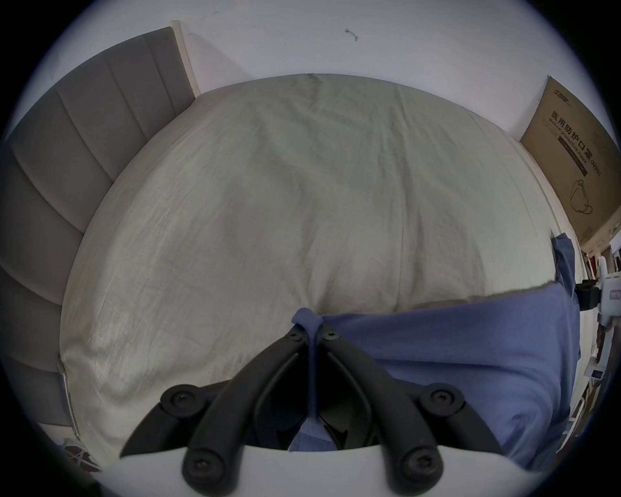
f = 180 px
If you measured straight from pixel (377, 343) to pixel (168, 364) with a ruler, what would you get? Tell me briefly.

That's roughly 0.168m.

How far away from the viewer does pixel (313, 230) sit? Tell me briefly.

Looks like 0.150m.

How far away from the viewer does pixel (377, 343) sit? Tell me briefly.

0.118m, roughly.

What's the depth of pixel (191, 170) in this frame? Tell me briefly.

Depth: 0.200m.

Quick check: how far is pixel (191, 170) from pixel (313, 230)? Tell me briefly.

roughly 0.194m

What's the distance to pixel (237, 141) from the camera position? Tell me briefly.

Roughly 0.221m from the viewpoint.

